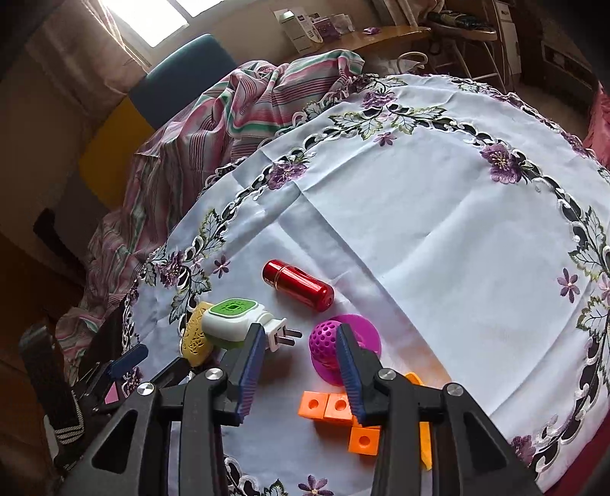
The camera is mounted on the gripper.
As for pixel (484,224) and pixel (304,77), the farther away is pixel (304,77).
Measured from the camera, the farther of pixel (309,208) and pixel (146,186) is pixel (146,186).
Looking through the camera, pixel (458,437) is about 41 mm away.
By my estimate, pixel (335,429) is 143 mm from the camera.
The range from the camera to pixel (474,190) is 170 mm.
